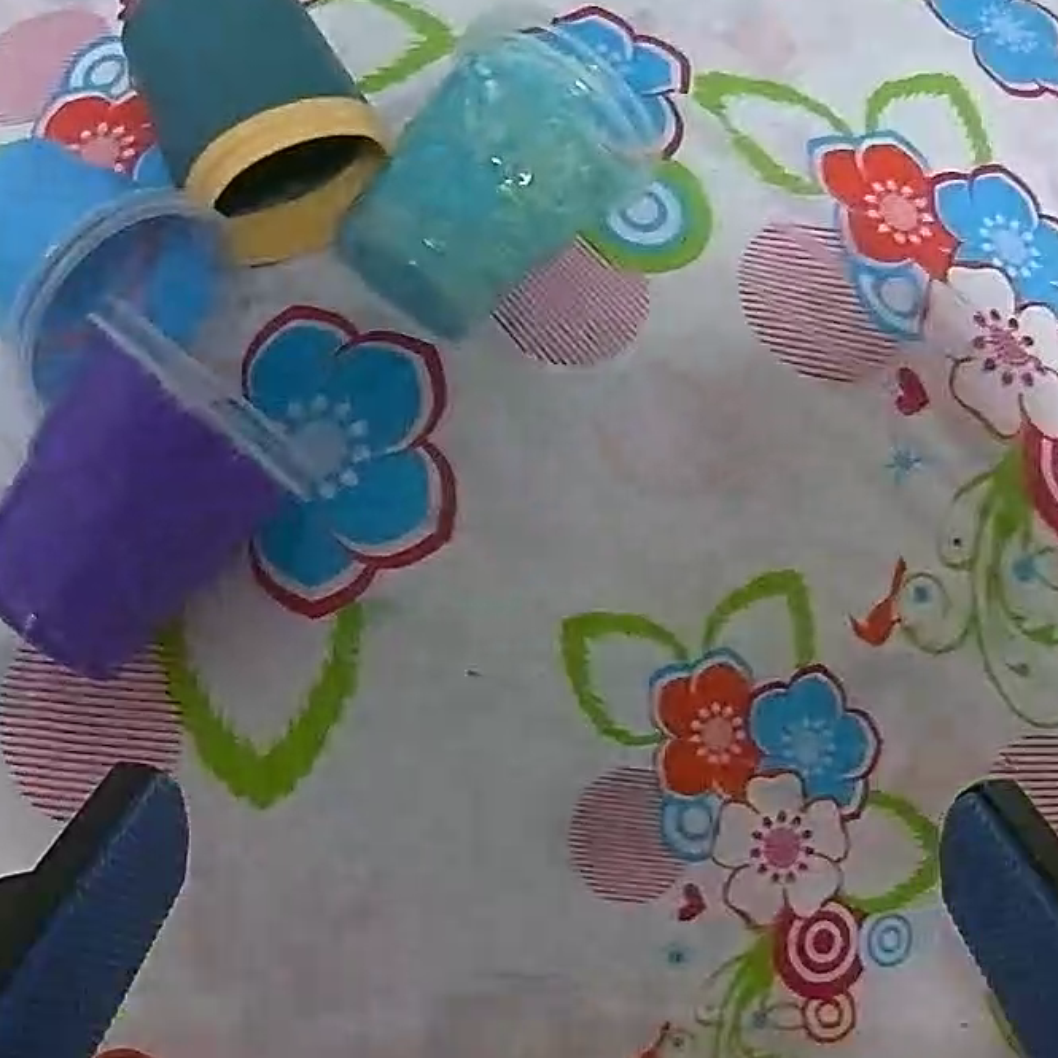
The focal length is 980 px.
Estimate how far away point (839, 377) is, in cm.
31.9
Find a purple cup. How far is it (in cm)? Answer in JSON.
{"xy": [153, 471], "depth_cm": 21.6}
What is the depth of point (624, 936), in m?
0.25
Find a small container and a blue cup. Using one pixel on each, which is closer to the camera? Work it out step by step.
Small container: at (533, 140), depth ≈ 26.3 cm
Blue cup: at (56, 241), depth ≈ 22.2 cm
Comparison: 22.2 < 26.3
Closer: blue cup
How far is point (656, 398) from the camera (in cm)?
30.8
